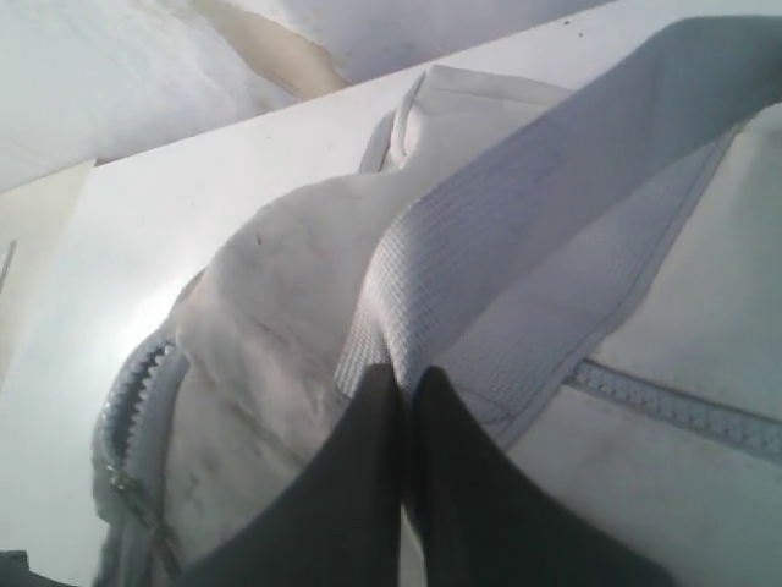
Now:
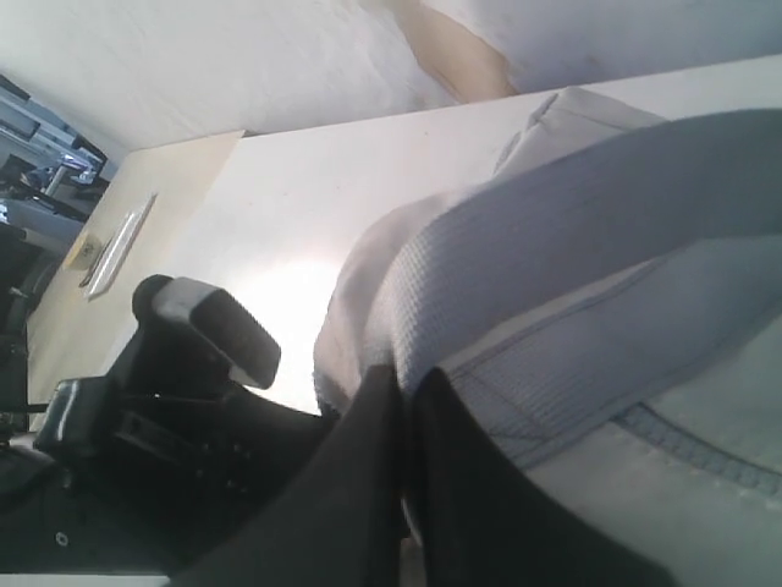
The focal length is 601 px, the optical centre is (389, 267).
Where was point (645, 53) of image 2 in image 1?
[452, 29]
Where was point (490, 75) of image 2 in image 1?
[320, 69]
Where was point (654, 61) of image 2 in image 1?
[461, 37]
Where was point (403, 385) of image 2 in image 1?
on the gripper
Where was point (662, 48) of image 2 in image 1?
[465, 23]
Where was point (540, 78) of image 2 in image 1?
[367, 66]
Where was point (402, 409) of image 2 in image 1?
on the gripper
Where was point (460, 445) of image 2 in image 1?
on the gripper
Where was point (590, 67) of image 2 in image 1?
[408, 50]
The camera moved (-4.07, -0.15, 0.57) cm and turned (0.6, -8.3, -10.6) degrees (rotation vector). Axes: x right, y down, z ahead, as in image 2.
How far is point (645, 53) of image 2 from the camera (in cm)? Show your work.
Match in image 1: (452, 29)
Lens distortion: small
Without the rotation = (452, 29) rotated by (-0.6, 8.3, 10.6) degrees = (585, 53)
Parallax in x = 585 - 645 = -60 px
Pixels from centre = 585 - 389 = 196 px
Depth = (focal length * move right - pixels from centre * move ahead) / parallax = (601 * (-4.07) - 196 * 0.57) / (-60) = (-2446.07 - 111.72) / (-60) = -2557.79 / (-60) = 42.6 cm
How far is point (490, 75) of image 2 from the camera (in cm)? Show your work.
Match in image 1: (320, 69)
Lens distortion: small
Without the rotation = (320, 69) rotated by (-0.6, 8.3, 10.6) degrees = (444, 75)
Parallax in x = 444 - 490 = -46 px
Pixels from centre = 444 - 389 = 55 px
Depth = (focal length * move right - pixels from centre * move ahead) / parallax = (601 * (-4.07) - 55 * 0.57) / (-46) = (-2446.07 - 31.35) / (-46) = -2477.42 / (-46) = 53.9 cm
